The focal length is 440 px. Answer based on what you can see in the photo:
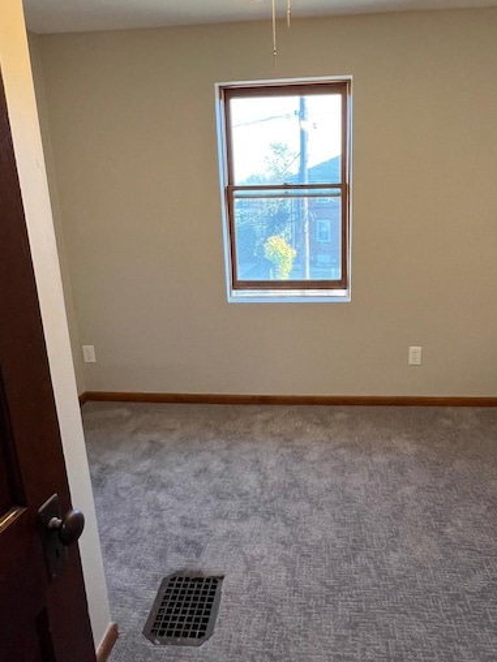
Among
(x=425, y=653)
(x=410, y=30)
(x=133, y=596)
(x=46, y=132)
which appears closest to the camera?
(x=425, y=653)

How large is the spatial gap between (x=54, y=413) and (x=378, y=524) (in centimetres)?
166

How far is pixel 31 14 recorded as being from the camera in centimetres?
231

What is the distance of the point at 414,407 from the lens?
2.94m

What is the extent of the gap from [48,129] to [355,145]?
192 centimetres

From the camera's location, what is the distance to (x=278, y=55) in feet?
7.97

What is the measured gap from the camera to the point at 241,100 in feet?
8.71

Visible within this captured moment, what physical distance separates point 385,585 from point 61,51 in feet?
10.7

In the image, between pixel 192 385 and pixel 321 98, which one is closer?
pixel 321 98

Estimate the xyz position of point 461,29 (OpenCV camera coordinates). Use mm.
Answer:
(1190, -1690, 2197)

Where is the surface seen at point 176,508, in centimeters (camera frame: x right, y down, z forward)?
(-33, 84, 227)

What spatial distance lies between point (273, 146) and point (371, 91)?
0.67m

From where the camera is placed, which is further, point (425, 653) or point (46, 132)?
point (46, 132)

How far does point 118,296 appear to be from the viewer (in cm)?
312

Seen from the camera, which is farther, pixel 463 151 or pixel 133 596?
pixel 463 151

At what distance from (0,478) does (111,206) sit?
244 centimetres

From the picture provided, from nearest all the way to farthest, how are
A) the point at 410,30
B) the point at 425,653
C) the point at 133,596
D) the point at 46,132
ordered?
1. the point at 425,653
2. the point at 133,596
3. the point at 410,30
4. the point at 46,132

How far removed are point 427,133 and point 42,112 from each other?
2362 mm

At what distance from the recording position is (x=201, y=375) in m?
3.20

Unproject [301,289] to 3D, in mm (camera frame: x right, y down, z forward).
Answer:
(380, -295, 2970)

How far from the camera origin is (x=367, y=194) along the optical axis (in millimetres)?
2576

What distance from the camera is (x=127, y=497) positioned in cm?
238

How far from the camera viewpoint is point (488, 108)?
2295mm
